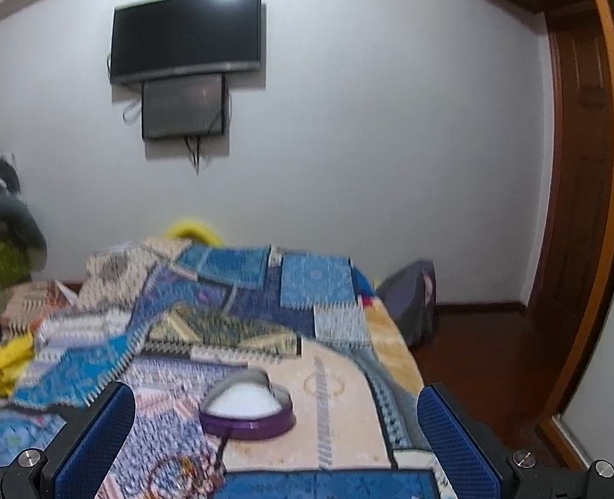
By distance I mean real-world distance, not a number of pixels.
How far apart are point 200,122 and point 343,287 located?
102.3cm

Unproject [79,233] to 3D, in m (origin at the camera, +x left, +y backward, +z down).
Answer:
(1.206, -1.509, -0.119)

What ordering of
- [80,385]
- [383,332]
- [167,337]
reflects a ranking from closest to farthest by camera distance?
[80,385], [167,337], [383,332]

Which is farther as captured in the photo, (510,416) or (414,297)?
(414,297)

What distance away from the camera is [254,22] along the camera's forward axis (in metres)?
1.291

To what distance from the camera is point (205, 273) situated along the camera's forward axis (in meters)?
0.891

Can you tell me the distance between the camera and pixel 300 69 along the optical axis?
1441mm

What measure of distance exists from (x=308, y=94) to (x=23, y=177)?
1601mm

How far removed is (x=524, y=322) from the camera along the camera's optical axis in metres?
1.864

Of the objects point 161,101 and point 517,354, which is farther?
point 517,354

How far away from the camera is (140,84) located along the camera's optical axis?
135.9 cm

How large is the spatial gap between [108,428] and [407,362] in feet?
2.120

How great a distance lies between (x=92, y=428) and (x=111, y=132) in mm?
1730

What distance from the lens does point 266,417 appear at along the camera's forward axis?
30.1cm

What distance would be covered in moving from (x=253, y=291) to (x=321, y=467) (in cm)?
63.6

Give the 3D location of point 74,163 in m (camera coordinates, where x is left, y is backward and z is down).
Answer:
(1.174, -1.408, -0.489)

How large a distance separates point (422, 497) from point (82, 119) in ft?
6.229

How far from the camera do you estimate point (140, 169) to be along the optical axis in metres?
1.479

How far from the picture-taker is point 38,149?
134.4 centimetres

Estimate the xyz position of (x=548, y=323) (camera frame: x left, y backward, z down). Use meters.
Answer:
(-1.498, -1.644, 0.387)

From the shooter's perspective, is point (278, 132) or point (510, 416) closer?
point (510, 416)

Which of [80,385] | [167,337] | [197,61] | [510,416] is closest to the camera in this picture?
[80,385]

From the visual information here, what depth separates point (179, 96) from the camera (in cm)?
134.2
